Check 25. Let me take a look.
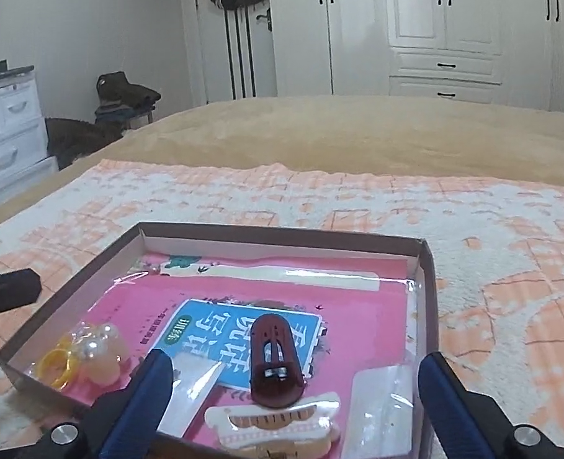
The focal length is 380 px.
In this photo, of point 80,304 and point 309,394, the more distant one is point 80,304.
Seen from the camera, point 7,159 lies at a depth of 126 cm.
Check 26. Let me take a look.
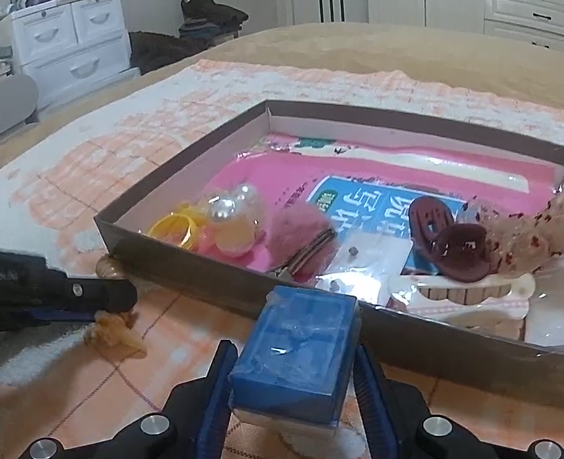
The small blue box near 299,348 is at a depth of 10 cm.
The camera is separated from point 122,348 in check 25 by 25 cm.
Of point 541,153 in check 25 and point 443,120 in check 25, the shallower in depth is point 541,153 in check 25.
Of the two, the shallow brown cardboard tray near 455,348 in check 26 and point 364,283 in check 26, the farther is point 364,283 in check 26.
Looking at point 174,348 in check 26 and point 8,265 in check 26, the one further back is point 174,348 in check 26.
